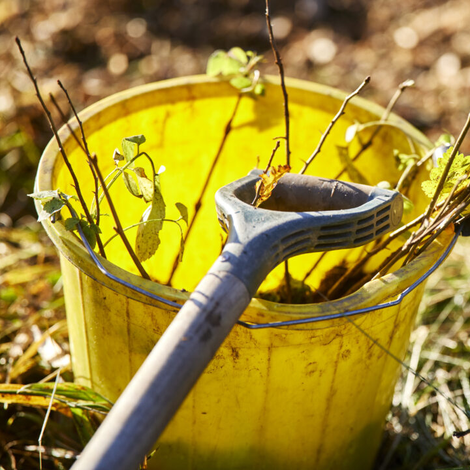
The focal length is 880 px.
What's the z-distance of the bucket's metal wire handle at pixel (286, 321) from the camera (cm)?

64.3 cm

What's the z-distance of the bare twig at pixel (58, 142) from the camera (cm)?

67.7 cm

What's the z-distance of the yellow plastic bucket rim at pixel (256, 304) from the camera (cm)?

64.3 cm

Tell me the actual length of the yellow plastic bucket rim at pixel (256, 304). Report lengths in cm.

31.1 cm

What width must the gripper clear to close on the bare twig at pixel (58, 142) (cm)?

0.5 cm

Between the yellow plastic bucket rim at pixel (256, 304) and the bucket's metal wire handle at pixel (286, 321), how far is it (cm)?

2.5 cm

